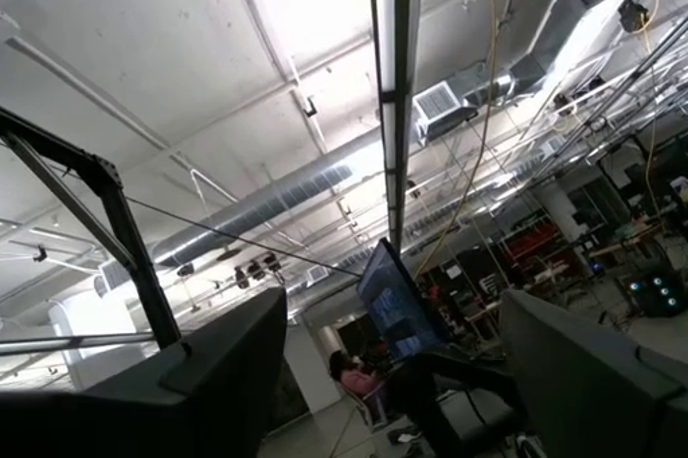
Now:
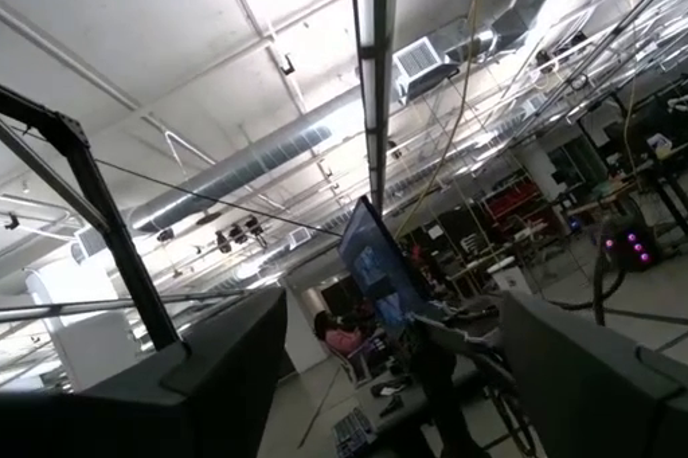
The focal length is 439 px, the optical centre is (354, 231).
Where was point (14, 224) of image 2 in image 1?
[42, 257]
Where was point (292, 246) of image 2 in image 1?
[309, 283]
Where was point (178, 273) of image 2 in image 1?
[196, 307]
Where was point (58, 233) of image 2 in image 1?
[83, 265]
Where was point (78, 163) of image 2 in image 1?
[111, 202]
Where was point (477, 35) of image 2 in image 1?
[496, 79]
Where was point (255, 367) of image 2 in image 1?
on the gripper
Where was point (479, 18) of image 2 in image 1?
[497, 62]
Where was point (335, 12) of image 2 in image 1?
[357, 58]
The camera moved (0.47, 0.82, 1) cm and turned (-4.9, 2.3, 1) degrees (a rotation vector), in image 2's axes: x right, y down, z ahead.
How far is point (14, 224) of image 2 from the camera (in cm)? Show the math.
Match in image 1: (42, 257)
Lens distortion: small
Without the rotation = (42, 257) rotated by (4.9, -2.3, -1) degrees = (16, 225)
Disparity in x = 16 − 14 = 2 px, too small to triangulate
Depth ≈ 320.1 cm
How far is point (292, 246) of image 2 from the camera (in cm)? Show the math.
Match in image 1: (309, 283)
Lens distortion: small
Without the rotation = (309, 283) rotated by (4.9, -2.3, -1) degrees = (292, 246)
Disparity in x = 292 − 292 = 0 px, too small to triangulate
Depth ≈ 528.9 cm
